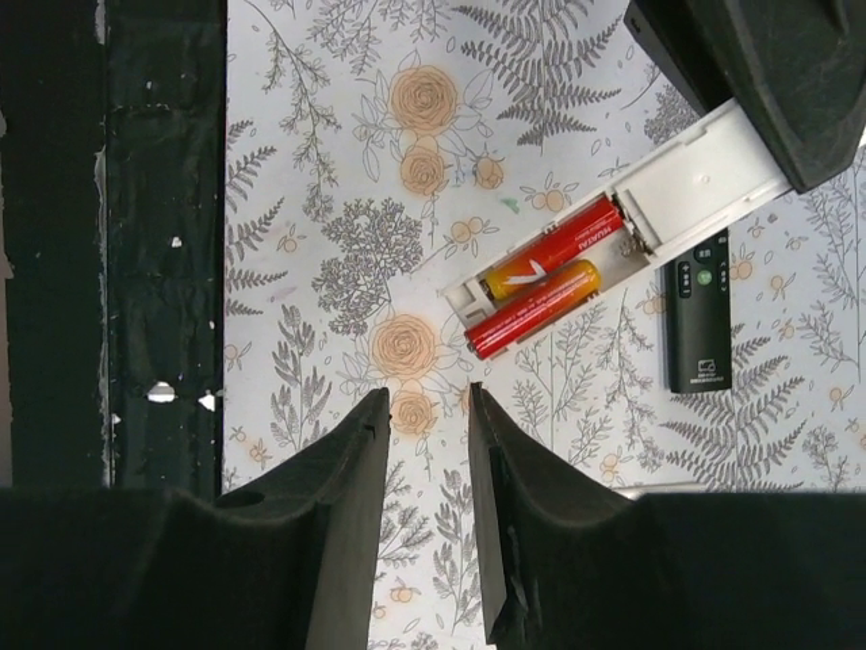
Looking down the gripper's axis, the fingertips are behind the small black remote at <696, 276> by 15.1 centimeters.
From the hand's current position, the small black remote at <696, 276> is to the right.
